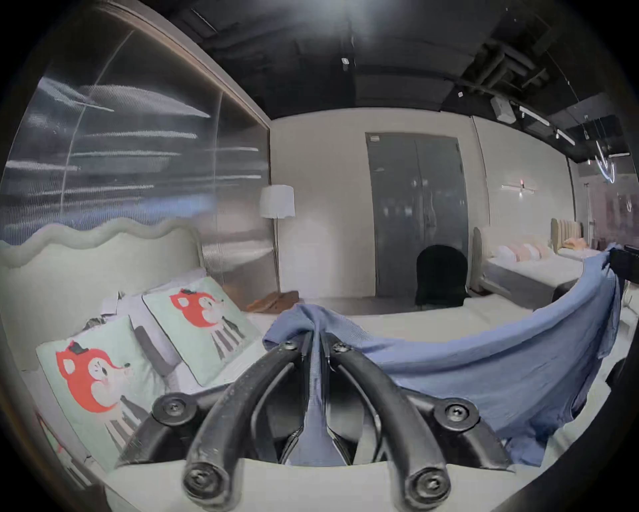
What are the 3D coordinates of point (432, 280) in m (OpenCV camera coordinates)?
(0.994, 0.221, 1.480)

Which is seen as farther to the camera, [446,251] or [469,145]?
[469,145]

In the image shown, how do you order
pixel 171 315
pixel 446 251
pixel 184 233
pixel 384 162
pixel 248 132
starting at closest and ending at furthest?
pixel 171 315
pixel 184 233
pixel 446 251
pixel 248 132
pixel 384 162

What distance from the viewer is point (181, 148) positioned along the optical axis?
37.82 inches

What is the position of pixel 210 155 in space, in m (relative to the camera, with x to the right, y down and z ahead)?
(-0.932, -0.853, 1.290)

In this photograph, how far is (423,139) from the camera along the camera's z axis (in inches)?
82.31

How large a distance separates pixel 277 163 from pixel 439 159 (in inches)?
91.68

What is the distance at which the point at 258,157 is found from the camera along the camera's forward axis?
7.093ft

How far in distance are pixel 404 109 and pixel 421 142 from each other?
1.900 ft

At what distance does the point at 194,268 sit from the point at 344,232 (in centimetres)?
185.4

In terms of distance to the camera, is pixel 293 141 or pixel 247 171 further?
pixel 293 141

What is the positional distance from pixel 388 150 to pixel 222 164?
6.765 feet

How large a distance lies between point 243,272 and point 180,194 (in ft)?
3.240

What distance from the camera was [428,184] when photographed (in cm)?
219.3

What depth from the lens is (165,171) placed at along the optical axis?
85.8 cm

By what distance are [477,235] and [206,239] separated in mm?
3192

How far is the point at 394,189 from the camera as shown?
7.497 ft

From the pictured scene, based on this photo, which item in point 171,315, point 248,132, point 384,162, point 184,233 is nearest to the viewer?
point 171,315

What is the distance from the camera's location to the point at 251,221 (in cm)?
198.8

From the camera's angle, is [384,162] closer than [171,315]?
No

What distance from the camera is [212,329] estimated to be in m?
0.632

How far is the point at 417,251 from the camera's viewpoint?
236.6 centimetres

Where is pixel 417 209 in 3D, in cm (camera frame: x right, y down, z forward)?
(130.8, -61.6, 227.7)
